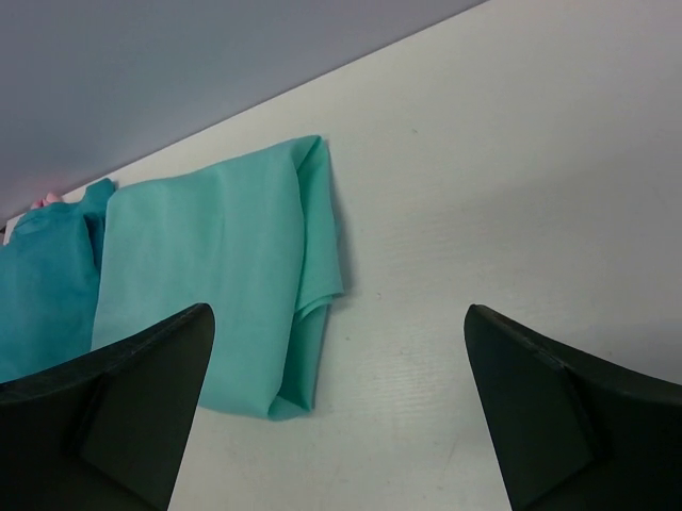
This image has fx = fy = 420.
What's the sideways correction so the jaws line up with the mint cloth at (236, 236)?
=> 8.4 centimeters left
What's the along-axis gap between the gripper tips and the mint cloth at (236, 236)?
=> ~15.9 centimeters
